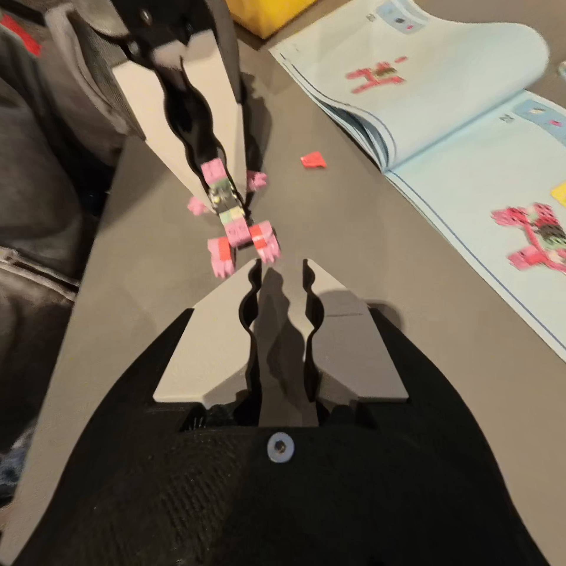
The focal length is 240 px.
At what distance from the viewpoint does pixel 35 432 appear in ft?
0.549

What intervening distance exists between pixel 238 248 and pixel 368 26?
0.837 ft

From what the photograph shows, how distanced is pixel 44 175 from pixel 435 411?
311mm

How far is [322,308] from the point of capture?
95mm

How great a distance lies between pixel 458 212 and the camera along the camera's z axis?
0.539ft

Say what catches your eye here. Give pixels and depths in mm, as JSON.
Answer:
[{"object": "yellow box", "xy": [269, 15], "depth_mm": 236}]

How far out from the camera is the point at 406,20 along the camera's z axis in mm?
225

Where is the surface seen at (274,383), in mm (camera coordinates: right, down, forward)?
(-6, 65, 153)

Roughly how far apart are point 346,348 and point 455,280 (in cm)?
12.0

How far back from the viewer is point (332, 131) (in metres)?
0.204

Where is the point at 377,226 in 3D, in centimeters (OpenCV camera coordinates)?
(6.9, -4.1, 17.2)

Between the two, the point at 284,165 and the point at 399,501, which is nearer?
the point at 399,501

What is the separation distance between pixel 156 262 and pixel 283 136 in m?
0.155

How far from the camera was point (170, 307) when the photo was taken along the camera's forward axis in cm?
18.0

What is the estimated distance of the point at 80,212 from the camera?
24.2cm

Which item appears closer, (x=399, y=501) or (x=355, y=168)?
(x=399, y=501)

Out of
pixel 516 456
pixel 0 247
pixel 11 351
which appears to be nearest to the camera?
pixel 516 456

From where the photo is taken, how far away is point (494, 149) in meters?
0.172
